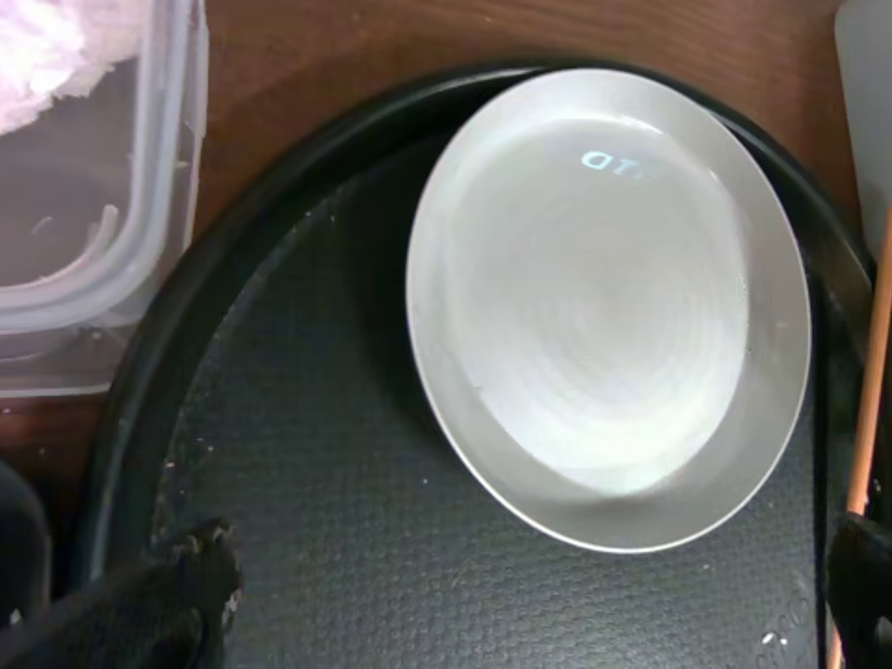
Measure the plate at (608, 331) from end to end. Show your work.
Real size: about 18.6 cm
Endpoints: (557, 73), (659, 549)
Size in the image = sqrt((659 - 557)^2 + (549 - 73)^2) = 487 px
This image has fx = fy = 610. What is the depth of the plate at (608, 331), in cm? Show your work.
Distance = focal length * real size / size in the image = 610 * 18.6 / 487 = 23.3 cm
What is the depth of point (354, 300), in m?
0.210
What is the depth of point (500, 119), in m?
0.224
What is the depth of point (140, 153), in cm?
18.4
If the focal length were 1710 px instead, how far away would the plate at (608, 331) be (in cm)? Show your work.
Distance = focal length * real size / size in the image = 1710 * 18.6 / 487 = 65.3 cm
